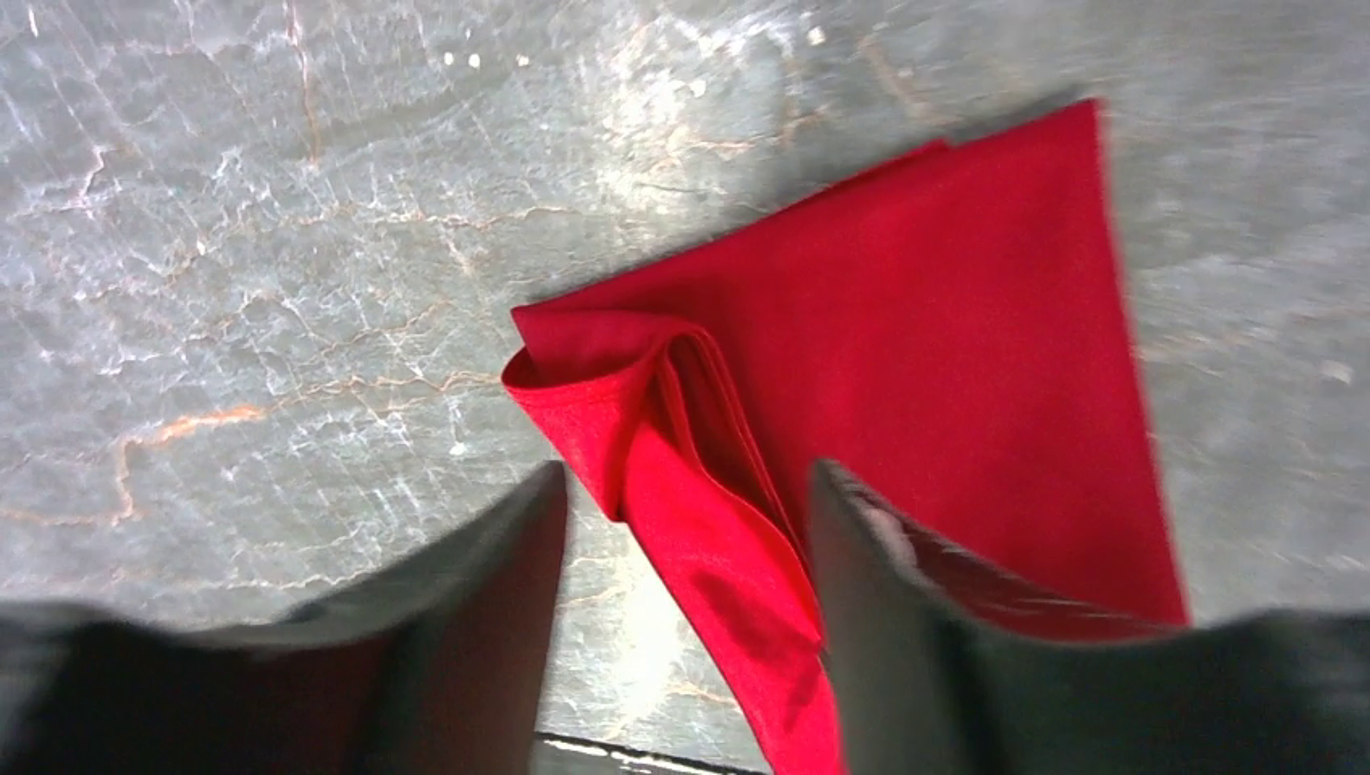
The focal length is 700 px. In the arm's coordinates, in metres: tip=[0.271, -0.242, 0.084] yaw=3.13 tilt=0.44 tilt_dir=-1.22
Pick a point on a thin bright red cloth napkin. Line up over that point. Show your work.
Thin bright red cloth napkin: at (887, 335)
Spot straight below the gripper: (725, 351)
Error right in the picture ≈ 0.046 m
Error up in the picture ≈ 0.009 m
Picture right, in the arm's axes = (cos(yaw), sin(yaw)) = (cos(3.13), sin(3.13)) = (-1.000, 0.012)
Picture up, in the arm's axes = (-sin(yaw), cos(yaw)) = (-0.012, -1.000)
Move = error right · picture right + error up · picture up = 0.046 · (-1.000, 0.012) + 0.009 · (-0.012, -1.000) = (-0.046, -0.008) m
Goal = tip + move = (0.271, -0.242) + (-0.046, -0.008) = (0.225, -0.250) m
Distance to move = √((-0.046)² + (-0.008)²) = 0.047 m
Lined up to begin with (within 0.02 m)? 0.047 ≥ 0.02, so no
